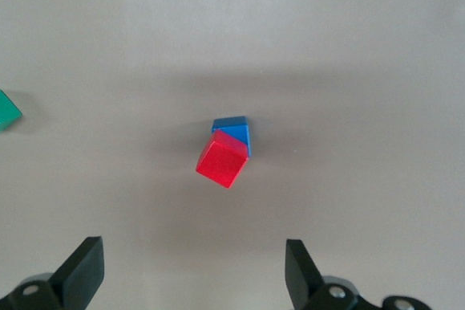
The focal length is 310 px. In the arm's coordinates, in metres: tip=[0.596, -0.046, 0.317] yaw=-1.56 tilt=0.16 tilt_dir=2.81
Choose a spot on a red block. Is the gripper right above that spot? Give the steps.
Red block: pixel (224, 158)
Going straight down, the gripper lands at: (218, 120)
Error right in the image ~ 0.009 m
Error up in the image ~ -0.032 m
Image right, in the arm's axes = (cos(yaw), sin(yaw)) = (cos(-1.56), sin(-1.56)) = (0.011, -1.000)
Image up, in the arm's axes = (-sin(yaw), cos(yaw)) = (1.000, 0.011)
Move = error right * image right + error up * image up = 0.009 * (0.011, -1.000) + (-0.032) * (1.000, 0.011) = (-0.032, -0.009) m
Target = tip + move = (0.596, -0.046) + (-0.032, -0.009) = (0.564, -0.055) m
Length of the move = sqrt((-0.032)**2 + (-0.009)**2) = 0.033 m
Lined up (within 0.02 m)? 0.033 >= 0.02, so no
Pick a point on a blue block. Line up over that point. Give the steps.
Blue block: pixel (236, 126)
Going straight down, the gripper lands at: (218, 120)
Error right in the image ~ 0.025 m
Error up in the image ~ -0.002 m
Image right, in the arm's axes = (cos(yaw), sin(yaw)) = (cos(-1.56), sin(-1.56)) = (0.011, -1.000)
Image up, in the arm's axes = (-sin(yaw), cos(yaw)) = (1.000, 0.011)
Move = error right * image right + error up * image up = 0.025 * (0.011, -1.000) + (-0.002) * (1.000, 0.011) = (-0.002, -0.025) m
Target = tip + move = (0.596, -0.046) + (-0.002, -0.025) = (0.594, -0.071) m
Length of the move = sqrt((-0.002)**2 + (-0.025)**2) = 0.025 m
Lined up before the move (within 0.02 m)? 0.025 >= 0.02, so no
